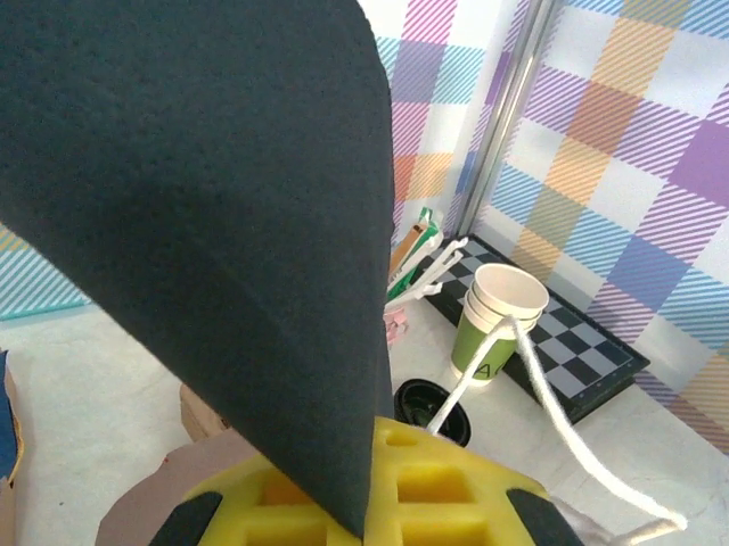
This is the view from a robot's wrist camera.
Query: Find the distance between the dark cloth at pixel <229, 226> and the camera. I need it in millimeters. A rough figure will do. Don't use digits.
Result: forty-eight millimetres
Query: Taking depth into account, what's the distance between pixel <538, 83> and pixel <38, 482>, in millimeters? A rough figure will do. Don't use digits.
Result: eight hundred sixty-seven millimetres
Query: How far are the dark cloth at pixel <229, 226> and pixel <340, 446> from each other, in millimeters? A rough figure will do. Don't use digits.
Result: thirty-one millimetres
Query: Is pixel <38, 482> in excess of 550 millimetres from the lens? Yes or no?
Result: no
Query: How much distance separates the camera from pixel <340, 446>, in millimeters? A rough figure will do. Don't use digits.
Result: fifty-eight millimetres
Query: Which sits in front relative to the camera, pixel <514, 44> or pixel <702, 100>?
Result: pixel <702, 100>
Query: How far away from the viewer does pixel <538, 83> sit, in millimeters? A rough figure will do. Don't use digits.
Result: seven hundred sixty-four millimetres
